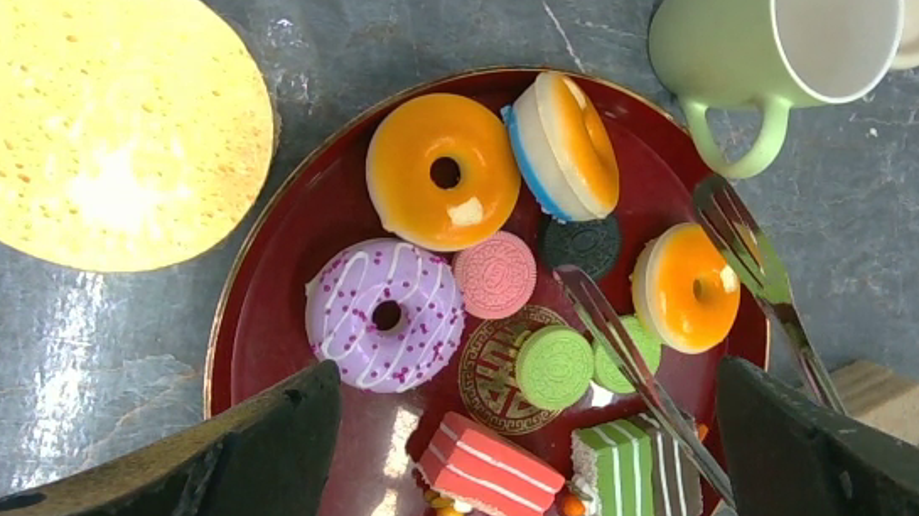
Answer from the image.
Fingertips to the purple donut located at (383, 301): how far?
6.0 inches in a straight line.
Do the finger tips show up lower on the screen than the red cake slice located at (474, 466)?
No.
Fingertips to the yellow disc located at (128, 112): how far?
7.0 inches in a straight line.
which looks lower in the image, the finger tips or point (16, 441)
In the image, point (16, 441) appears lower than the finger tips.
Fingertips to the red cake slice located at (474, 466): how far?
7.0 inches in a straight line.
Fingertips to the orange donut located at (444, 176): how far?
6.4 inches in a straight line.
